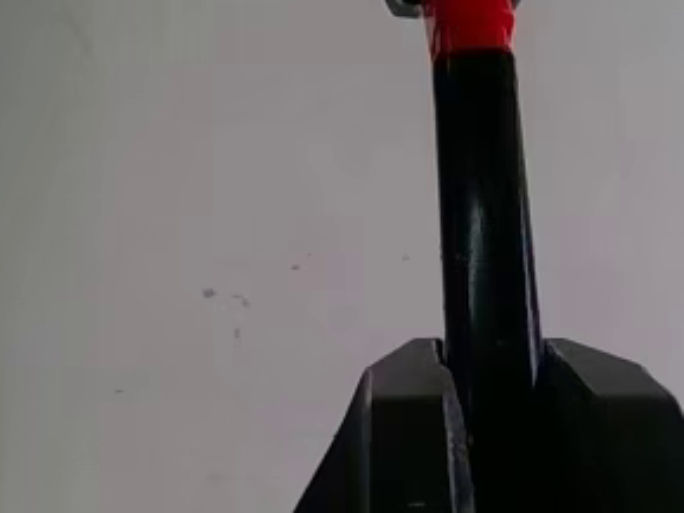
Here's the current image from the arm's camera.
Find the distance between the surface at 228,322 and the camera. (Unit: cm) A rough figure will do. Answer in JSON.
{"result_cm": 20}
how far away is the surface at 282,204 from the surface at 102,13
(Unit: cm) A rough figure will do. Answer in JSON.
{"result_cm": 7}
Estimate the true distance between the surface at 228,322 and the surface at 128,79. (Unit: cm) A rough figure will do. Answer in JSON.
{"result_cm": 6}
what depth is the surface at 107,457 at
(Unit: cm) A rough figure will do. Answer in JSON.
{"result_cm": 18}
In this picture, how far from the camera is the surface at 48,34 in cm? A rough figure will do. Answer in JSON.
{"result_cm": 22}
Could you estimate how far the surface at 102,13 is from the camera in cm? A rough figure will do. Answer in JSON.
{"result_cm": 23}
